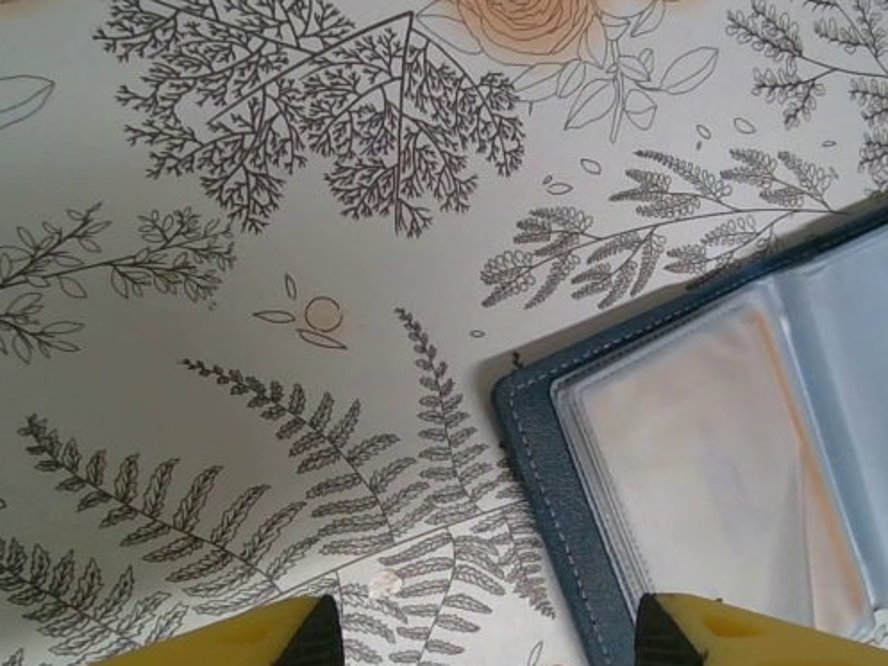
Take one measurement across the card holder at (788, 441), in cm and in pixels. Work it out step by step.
True size ≈ 9.9 cm
Edge pixels: (718, 283), (873, 620)
Size in pixels = sqrt((873 - 718)^2 + (620 - 283)^2) = 371 px
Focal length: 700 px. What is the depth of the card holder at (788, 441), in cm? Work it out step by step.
Depth = focal length * true size / size in pixels = 700 * 9.9 / 371 = 18.7 cm
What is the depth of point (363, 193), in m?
0.15
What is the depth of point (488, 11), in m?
0.15
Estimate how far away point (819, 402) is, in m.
0.17
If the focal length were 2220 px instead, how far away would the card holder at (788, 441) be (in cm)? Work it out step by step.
Depth = focal length * true size / size in pixels = 2220 * 9.9 / 371 = 59.2 cm
